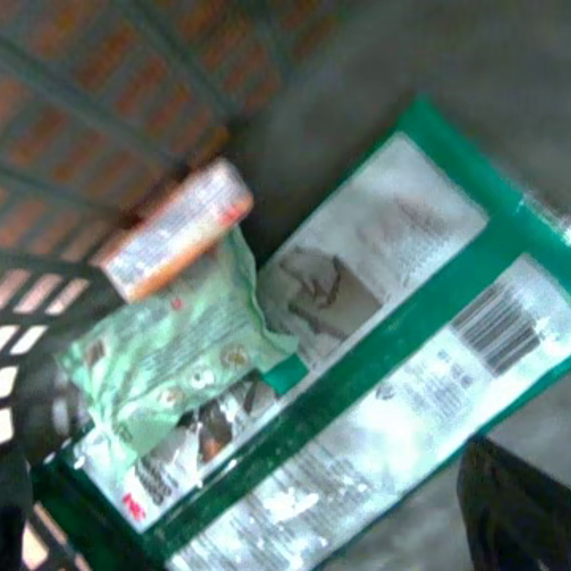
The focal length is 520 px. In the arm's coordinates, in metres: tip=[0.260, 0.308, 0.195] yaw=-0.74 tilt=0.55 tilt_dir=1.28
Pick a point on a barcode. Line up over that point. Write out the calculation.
Barcode: at (494, 324)
Going straight down, the gripper lands at: (331, 366)
Error right in the picture ≈ 0.076 m
Error up in the picture ≈ 0.022 m
Picture right, in the arm's axes = (cos(yaw), sin(yaw)) = (cos(-0.74), sin(-0.74)) = (0.738, -0.674)
Picture up, in the arm's axes = (-sin(yaw), cos(yaw)) = (0.674, 0.738)
Move = error right × picture right + error up × picture up = 0.076 × (0.738, -0.674) + 0.022 × (0.674, 0.738) = (0.071, -0.035) m
New position = tip + move = (0.260, 0.308) + (0.071, -0.035) = (0.331, 0.273) m
Distance to move = √(0.071² + (-0.035)²) = 0.079 m
Lined up already (within 0.02 m)? 0.079 ≥ 0.02, so no
